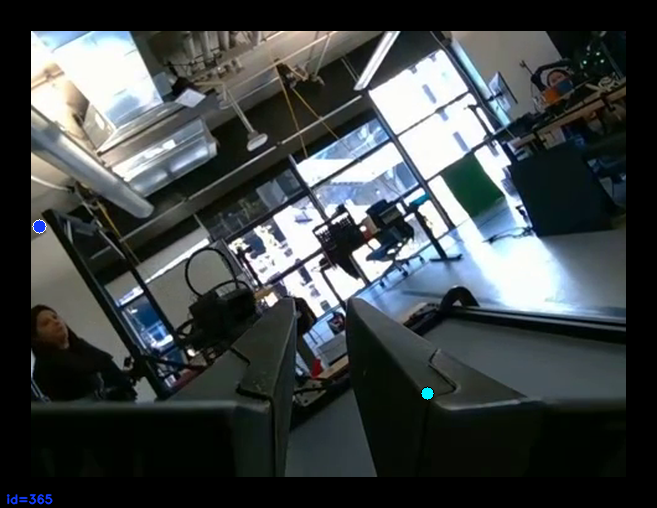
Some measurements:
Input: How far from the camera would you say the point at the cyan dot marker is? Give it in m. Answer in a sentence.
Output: The point at the cyan dot marker sits 0.06 m from the camera.
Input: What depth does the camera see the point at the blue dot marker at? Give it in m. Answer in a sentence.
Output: In this image, the depth of the point at the blue dot marker is roughly 3.46 m.
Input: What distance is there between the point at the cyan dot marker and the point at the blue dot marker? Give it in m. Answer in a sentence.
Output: The point at the cyan dot marker and the point at the blue dot marker sit about 4.33 m from each other.
